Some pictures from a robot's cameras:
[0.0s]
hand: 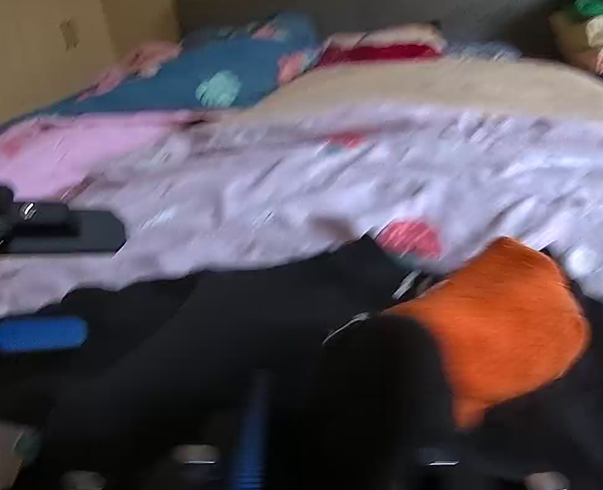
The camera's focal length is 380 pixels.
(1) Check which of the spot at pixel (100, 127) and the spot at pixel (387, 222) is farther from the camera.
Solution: the spot at pixel (100, 127)
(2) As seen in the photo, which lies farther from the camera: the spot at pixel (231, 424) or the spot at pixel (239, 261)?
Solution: the spot at pixel (239, 261)
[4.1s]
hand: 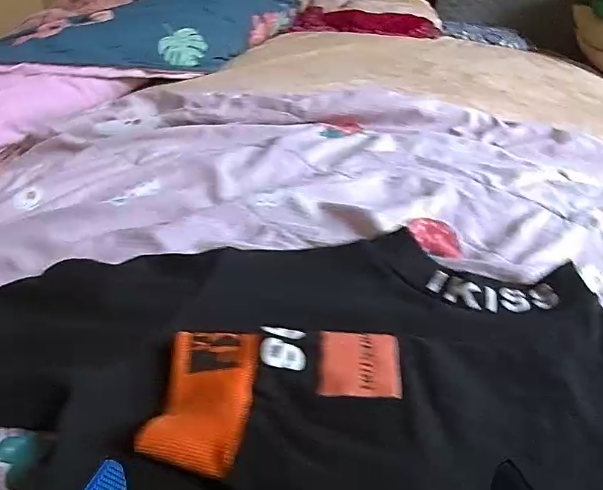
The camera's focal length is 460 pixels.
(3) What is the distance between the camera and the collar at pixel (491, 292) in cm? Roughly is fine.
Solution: 29 centimetres
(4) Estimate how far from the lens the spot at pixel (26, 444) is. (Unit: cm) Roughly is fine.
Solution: 21 centimetres
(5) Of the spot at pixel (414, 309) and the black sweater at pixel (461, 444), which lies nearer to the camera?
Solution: the black sweater at pixel (461, 444)
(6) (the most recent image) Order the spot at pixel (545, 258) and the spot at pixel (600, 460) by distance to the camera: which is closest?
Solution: the spot at pixel (600, 460)
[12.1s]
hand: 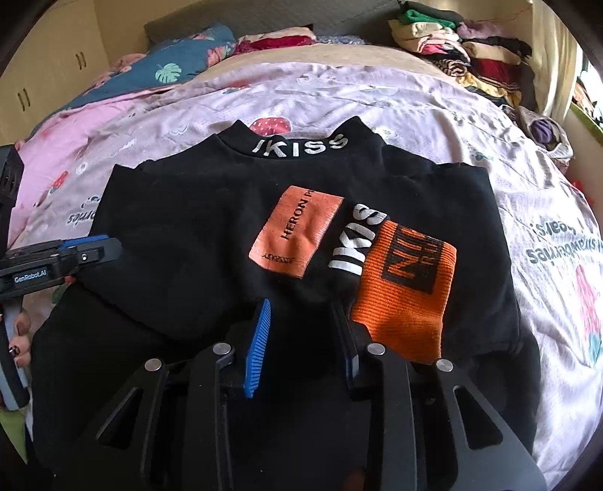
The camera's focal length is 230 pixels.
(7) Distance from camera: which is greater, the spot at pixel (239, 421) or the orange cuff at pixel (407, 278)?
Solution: the orange cuff at pixel (407, 278)
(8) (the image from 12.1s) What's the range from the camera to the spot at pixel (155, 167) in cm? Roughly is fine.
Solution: 22 centimetres
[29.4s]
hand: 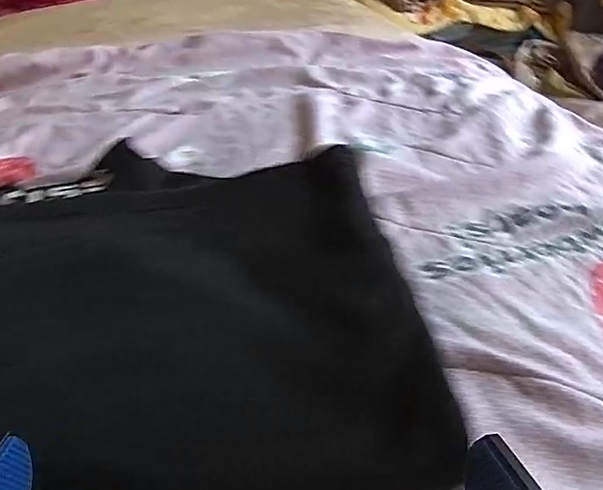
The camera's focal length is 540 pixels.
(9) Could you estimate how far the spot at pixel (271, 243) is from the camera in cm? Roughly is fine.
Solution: 26 centimetres
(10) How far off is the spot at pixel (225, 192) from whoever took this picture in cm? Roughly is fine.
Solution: 31 centimetres
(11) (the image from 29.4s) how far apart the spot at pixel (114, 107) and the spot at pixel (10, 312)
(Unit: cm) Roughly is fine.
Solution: 34 centimetres
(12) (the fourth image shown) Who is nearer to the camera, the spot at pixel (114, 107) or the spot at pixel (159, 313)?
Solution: the spot at pixel (159, 313)
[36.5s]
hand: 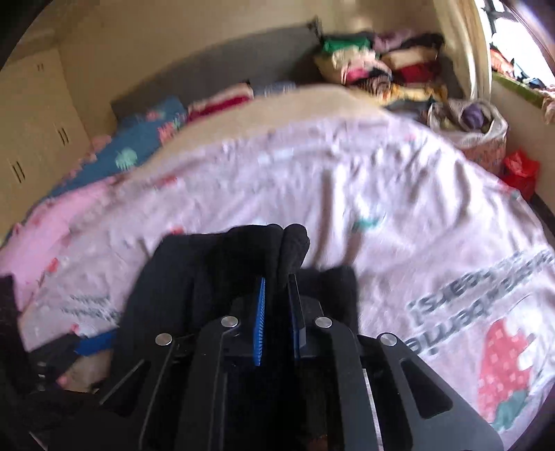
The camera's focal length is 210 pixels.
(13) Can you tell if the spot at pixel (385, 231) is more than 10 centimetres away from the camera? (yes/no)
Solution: yes
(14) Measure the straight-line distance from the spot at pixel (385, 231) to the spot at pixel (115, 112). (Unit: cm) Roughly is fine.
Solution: 253 centimetres
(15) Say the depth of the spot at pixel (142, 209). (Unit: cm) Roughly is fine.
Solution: 43 centimetres
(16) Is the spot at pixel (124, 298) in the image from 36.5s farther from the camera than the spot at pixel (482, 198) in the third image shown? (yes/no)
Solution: yes
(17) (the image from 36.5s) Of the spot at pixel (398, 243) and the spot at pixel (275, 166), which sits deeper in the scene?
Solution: the spot at pixel (275, 166)
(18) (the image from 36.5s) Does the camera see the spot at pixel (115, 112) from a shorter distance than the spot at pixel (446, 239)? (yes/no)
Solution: no
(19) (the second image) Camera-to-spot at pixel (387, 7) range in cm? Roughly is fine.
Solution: 151 centimetres
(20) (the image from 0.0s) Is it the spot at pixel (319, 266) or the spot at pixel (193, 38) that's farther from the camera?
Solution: the spot at pixel (193, 38)
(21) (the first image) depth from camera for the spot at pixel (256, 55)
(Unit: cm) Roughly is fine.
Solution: 101 centimetres
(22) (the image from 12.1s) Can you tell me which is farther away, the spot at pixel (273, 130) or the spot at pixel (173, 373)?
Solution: the spot at pixel (273, 130)
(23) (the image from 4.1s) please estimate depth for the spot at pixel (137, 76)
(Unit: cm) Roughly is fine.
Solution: 87 centimetres
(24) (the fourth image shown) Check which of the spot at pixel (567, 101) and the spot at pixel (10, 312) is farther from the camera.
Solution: the spot at pixel (567, 101)
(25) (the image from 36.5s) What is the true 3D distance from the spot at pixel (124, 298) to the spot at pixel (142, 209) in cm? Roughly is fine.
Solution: 26 centimetres
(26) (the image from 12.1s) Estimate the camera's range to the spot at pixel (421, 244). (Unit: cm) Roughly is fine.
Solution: 12 centimetres
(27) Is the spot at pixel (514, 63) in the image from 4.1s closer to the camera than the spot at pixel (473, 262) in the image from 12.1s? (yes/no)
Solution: no
